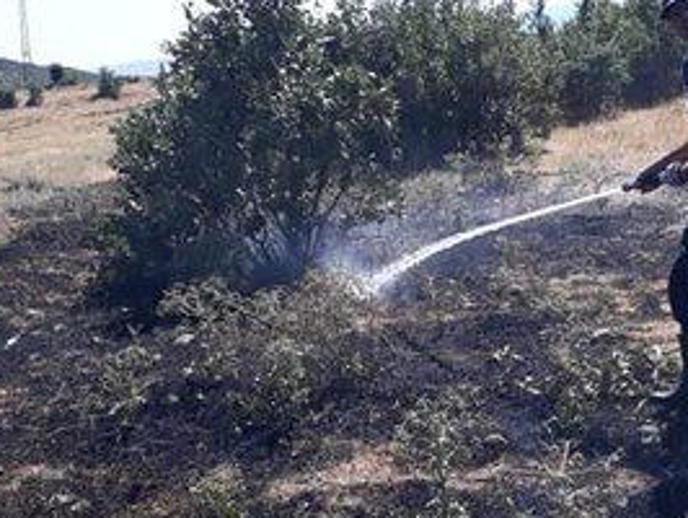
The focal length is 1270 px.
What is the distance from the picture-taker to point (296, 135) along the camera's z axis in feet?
29.0

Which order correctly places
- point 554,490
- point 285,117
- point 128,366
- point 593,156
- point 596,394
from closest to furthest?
point 554,490 → point 596,394 → point 128,366 → point 285,117 → point 593,156

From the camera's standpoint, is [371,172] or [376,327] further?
[371,172]

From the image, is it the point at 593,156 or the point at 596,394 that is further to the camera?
the point at 593,156

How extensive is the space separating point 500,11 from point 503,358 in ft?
31.2

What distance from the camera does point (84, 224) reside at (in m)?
12.1

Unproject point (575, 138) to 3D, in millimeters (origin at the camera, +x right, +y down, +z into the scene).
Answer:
(2801, -1456, 15163)

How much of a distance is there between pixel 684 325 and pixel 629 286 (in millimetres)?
2422

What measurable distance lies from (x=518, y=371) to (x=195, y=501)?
1881 mm

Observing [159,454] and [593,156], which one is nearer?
[159,454]

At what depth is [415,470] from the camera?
524 centimetres

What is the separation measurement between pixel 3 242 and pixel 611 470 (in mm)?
7726

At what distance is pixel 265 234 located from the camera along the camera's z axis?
9.14 metres

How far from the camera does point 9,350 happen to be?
7877 mm

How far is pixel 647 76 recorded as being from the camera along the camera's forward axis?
17.3 m

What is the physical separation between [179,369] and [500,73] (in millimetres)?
8200

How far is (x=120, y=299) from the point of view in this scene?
8.85 metres

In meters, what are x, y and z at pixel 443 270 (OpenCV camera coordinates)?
(0.68, 0.08, 8.59)

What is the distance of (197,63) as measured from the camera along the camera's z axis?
9.15 meters

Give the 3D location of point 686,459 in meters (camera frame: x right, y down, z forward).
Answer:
(1.37, 0.80, 4.96)

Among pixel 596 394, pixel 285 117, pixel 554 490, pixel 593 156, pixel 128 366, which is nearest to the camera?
pixel 554 490

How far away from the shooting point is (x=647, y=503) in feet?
15.0

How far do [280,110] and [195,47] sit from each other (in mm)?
869
